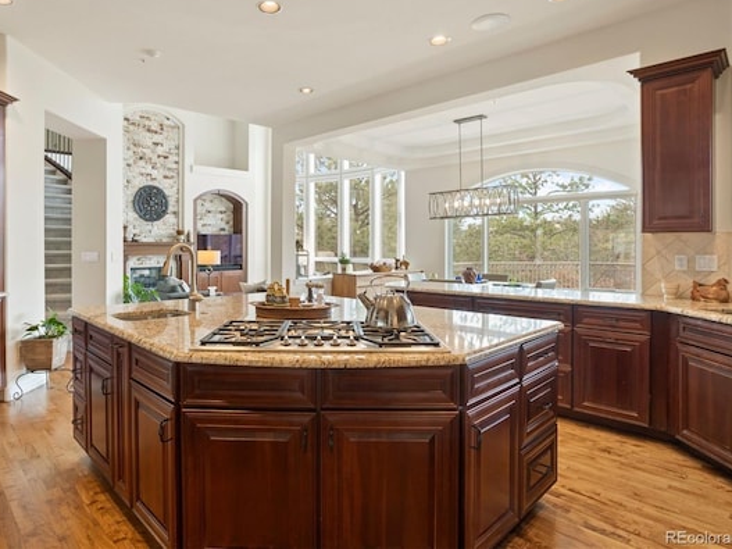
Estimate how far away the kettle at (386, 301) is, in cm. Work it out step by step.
Endpoints: (378, 275), (394, 330)
Real size ≈ 24.9 cm
Apparent size = sqrt((394 - 378)^2 + (330 - 275)^2) = 57 px
Focal length ≈ 470 px
Depth = focal length * real size / apparent size = 470 * 24.9 / 57 = 205.3 cm
